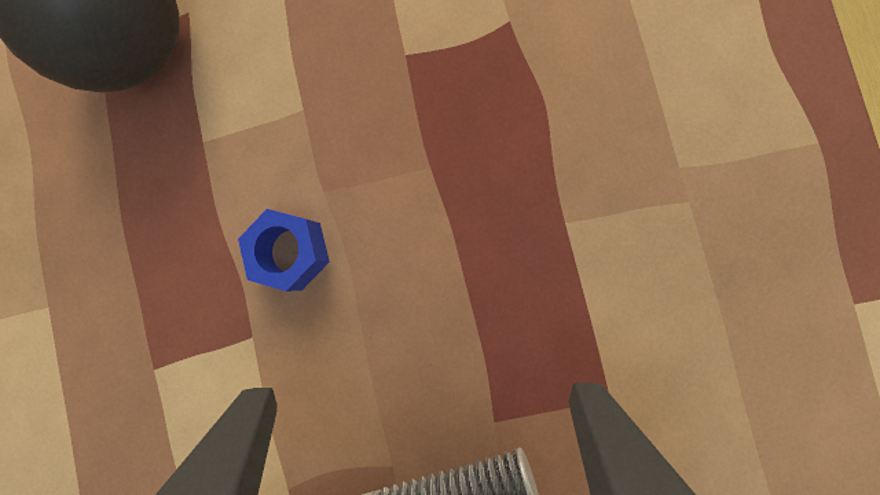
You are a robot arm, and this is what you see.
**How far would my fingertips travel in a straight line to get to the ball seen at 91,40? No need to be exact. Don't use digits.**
Fifteen centimetres

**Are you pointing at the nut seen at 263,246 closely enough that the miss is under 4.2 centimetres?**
No

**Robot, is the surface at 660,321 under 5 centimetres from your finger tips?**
No

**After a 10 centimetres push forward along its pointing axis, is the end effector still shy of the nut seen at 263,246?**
No

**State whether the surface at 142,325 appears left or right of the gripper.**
Left

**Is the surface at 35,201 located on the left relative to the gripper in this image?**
Yes

